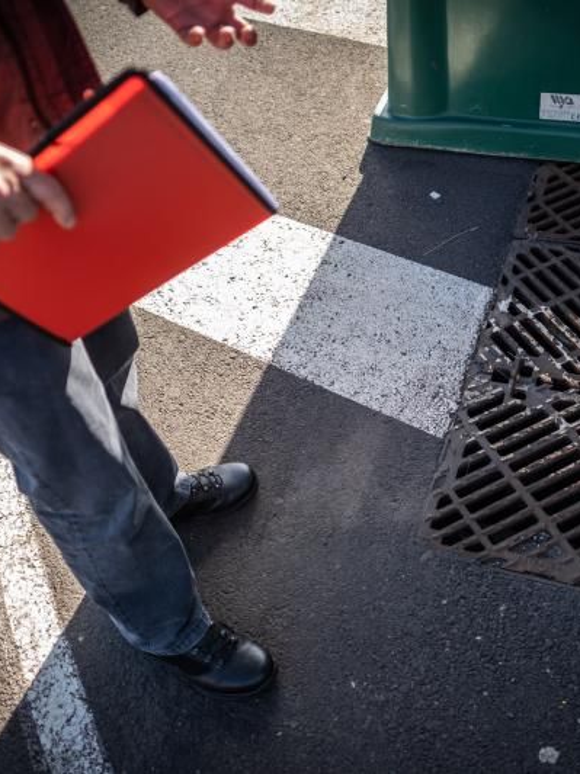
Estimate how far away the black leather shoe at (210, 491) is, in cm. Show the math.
Opposite edges: (175, 503), (257, 483)
Physical size across the line of sight ≈ 26.1 cm
Apparent size = √((257 - 175)² + (503 - 483)²) = 84 px
Focal length ≈ 880 px
Distance = focal length · physical size / apparent size = 880 · 26.1 / 84 = 273.4 cm
